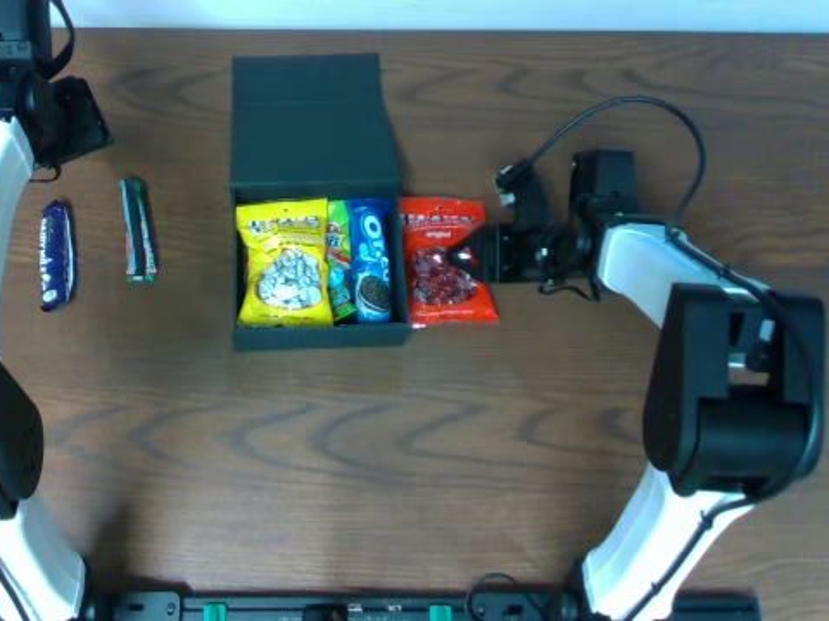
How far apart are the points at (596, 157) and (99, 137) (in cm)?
48.1
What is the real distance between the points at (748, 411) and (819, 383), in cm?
4.7
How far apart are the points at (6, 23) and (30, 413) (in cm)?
30.1
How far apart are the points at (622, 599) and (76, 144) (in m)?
0.62
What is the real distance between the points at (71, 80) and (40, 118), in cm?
17.3
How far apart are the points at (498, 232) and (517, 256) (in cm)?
3.5
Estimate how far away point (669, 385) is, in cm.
51.9
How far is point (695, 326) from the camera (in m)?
0.50
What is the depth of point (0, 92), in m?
0.54
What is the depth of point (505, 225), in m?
0.84
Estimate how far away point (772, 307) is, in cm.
52.9
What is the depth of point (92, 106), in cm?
75.1
